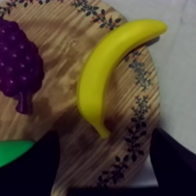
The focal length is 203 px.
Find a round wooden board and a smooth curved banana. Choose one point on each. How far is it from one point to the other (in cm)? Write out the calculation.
Round wooden board: pixel (57, 112), depth: about 26.2 cm
Smooth curved banana: pixel (104, 73), depth: about 22.6 cm
Gap in the image plane: about 7.7 cm
Depth gap = 26.2 - 22.6 = 3.6 cm
Straight-line distance = sqrt(gap in the image plane^2 + depth gap^2) = sqrt(7.7^2 + 3.6^2) = 8.5 cm
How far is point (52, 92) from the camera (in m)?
0.263
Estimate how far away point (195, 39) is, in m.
0.258
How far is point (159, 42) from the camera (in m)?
0.260
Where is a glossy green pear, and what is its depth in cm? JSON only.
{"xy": [3, 155], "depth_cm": 21.2}
